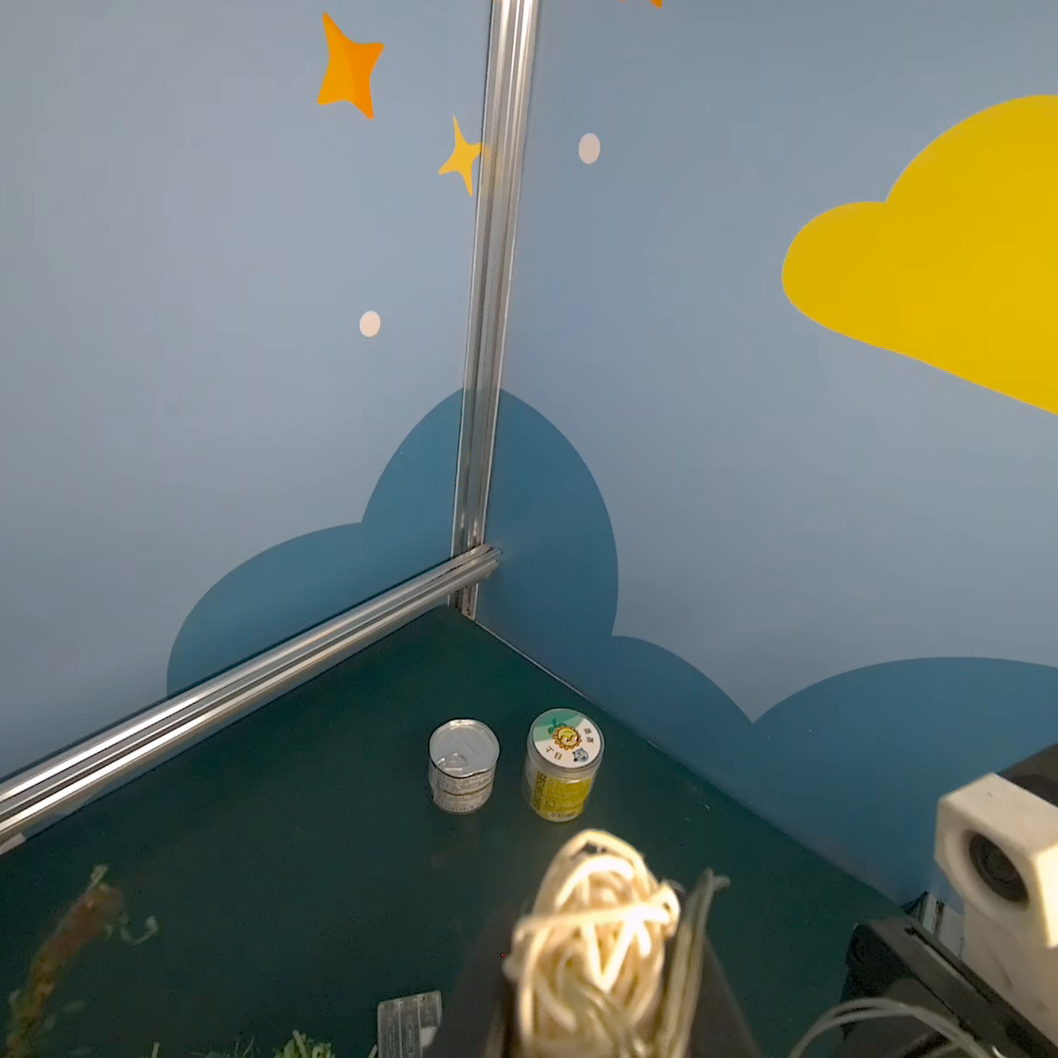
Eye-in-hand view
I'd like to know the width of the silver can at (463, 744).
67 millimetres
